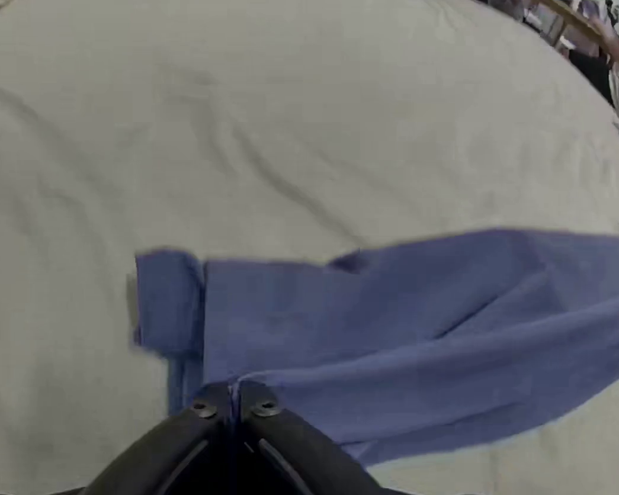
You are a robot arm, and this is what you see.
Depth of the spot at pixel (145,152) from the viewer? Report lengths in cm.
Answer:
19.8
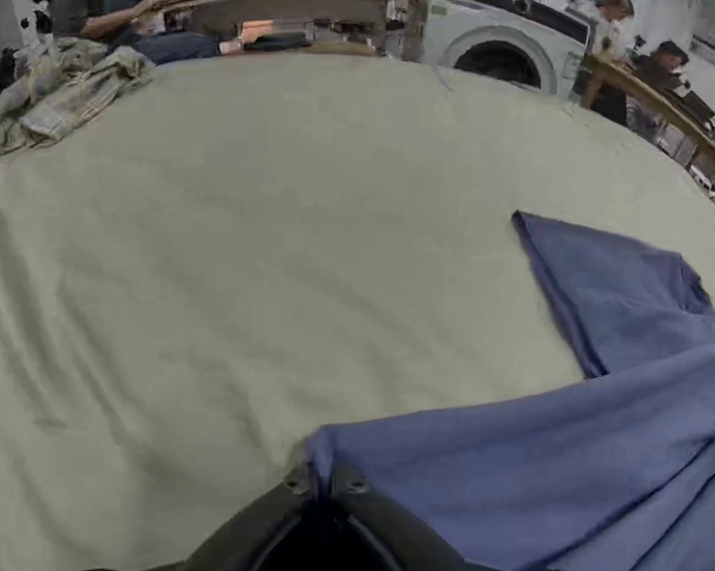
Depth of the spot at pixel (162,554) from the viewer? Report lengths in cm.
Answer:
7.6
